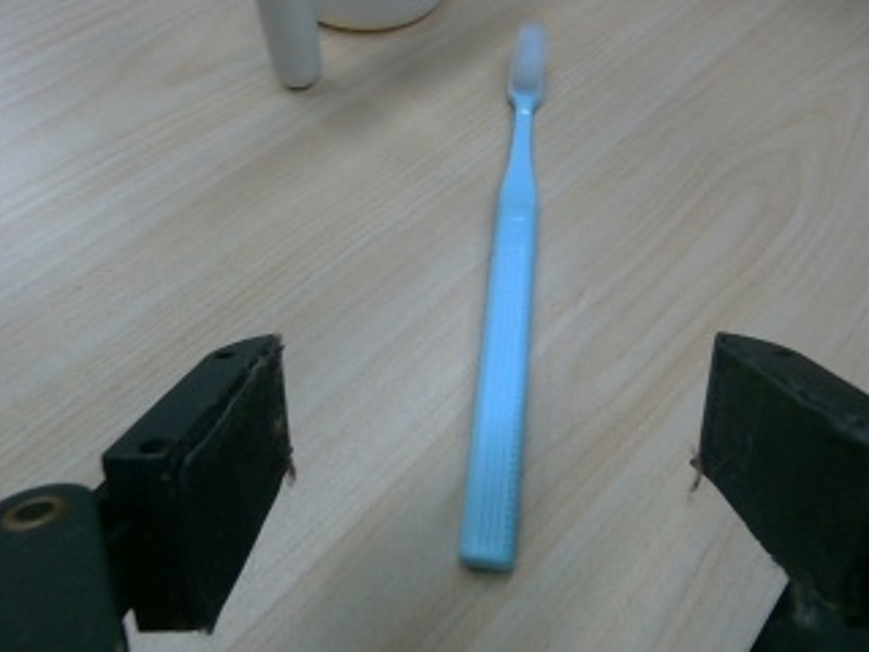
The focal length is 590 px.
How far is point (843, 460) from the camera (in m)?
0.07
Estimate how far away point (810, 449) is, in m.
0.07
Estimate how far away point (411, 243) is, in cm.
17.6
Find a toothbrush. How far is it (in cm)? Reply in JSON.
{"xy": [487, 539], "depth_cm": 12.8}
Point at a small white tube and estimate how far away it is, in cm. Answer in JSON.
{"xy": [291, 55], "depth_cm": 19.4}
